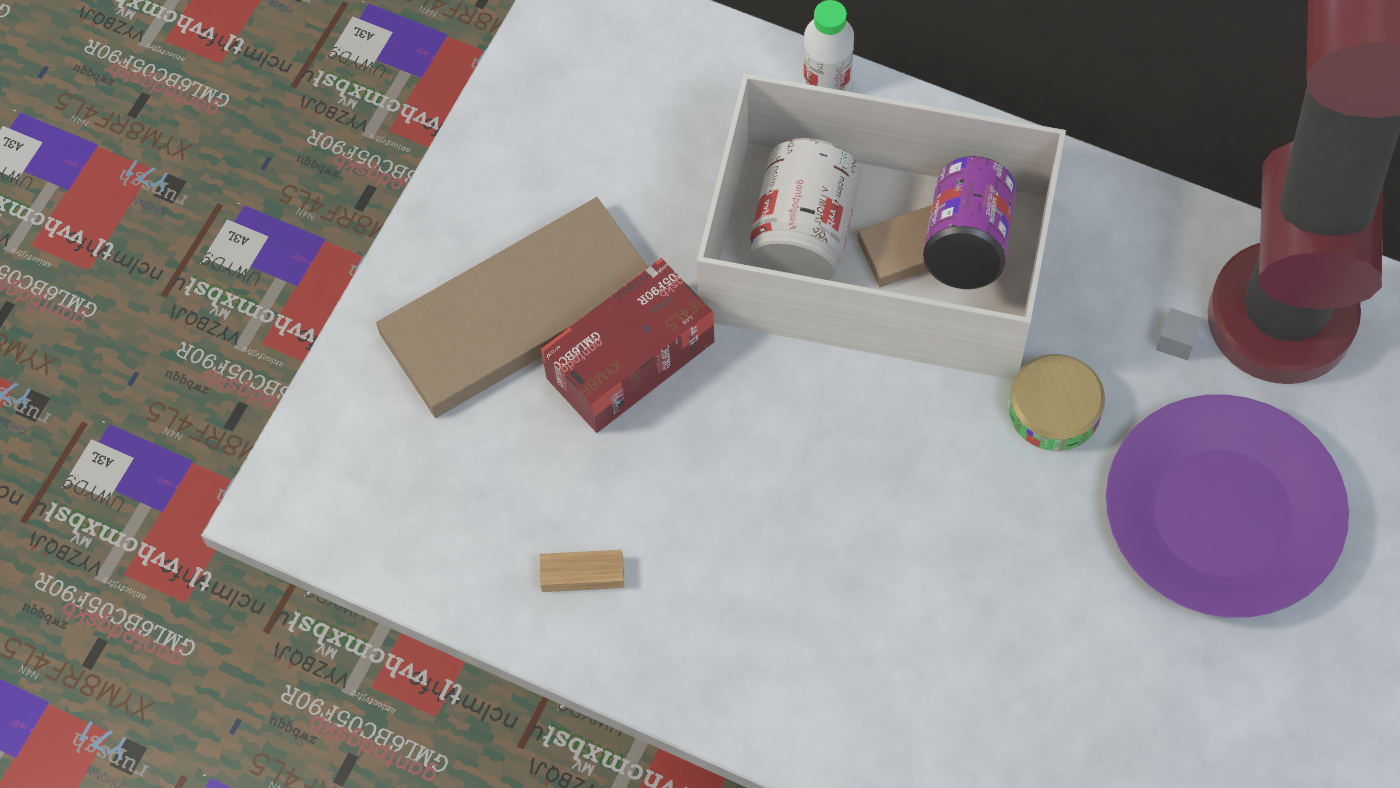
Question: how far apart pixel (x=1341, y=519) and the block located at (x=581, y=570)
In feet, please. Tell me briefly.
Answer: The 3D distance between pixel (x=1341, y=519) and the block located at (x=581, y=570) comes to 2 ft.

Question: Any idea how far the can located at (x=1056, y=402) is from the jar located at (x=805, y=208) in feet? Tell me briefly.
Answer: Between the can located at (x=1056, y=402) and the jar located at (x=805, y=208), the distance is 1 ft.

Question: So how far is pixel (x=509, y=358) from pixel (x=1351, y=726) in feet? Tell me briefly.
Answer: The estimated distance from pixel (x=1351, y=726) to pixel (x=509, y=358) is 3 ft.

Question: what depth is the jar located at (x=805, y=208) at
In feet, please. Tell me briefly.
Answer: The distance from the camera to the jar located at (x=805, y=208) is 7 ft.

